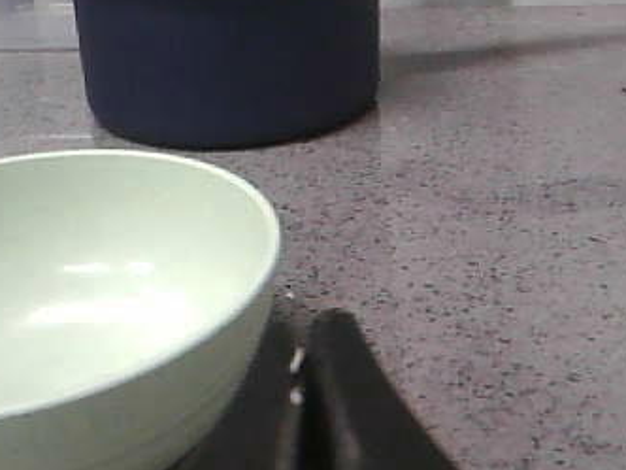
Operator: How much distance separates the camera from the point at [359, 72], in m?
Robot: 0.480 metres
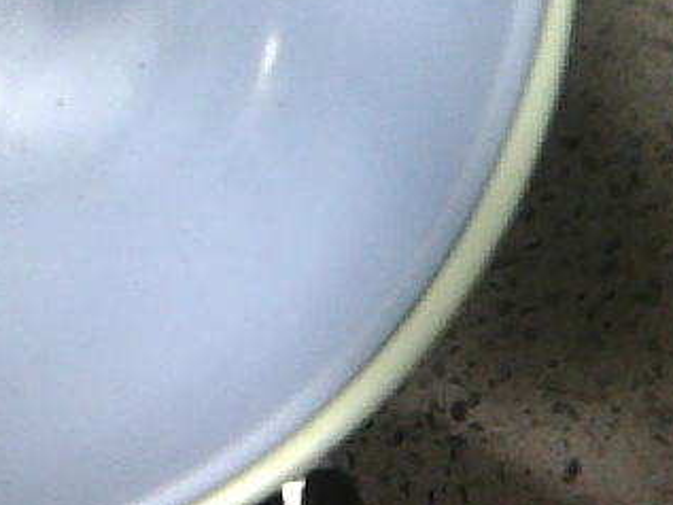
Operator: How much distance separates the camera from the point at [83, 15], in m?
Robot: 0.158 metres
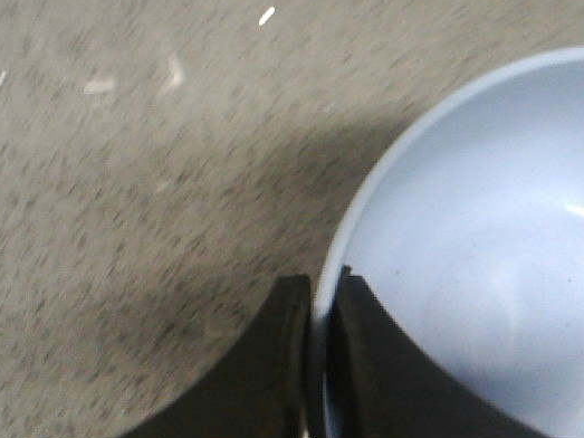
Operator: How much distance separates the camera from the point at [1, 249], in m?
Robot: 0.224 metres
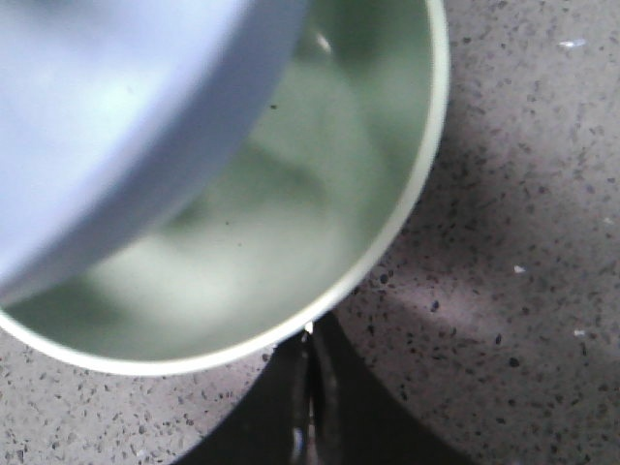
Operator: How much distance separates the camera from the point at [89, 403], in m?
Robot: 0.166 metres
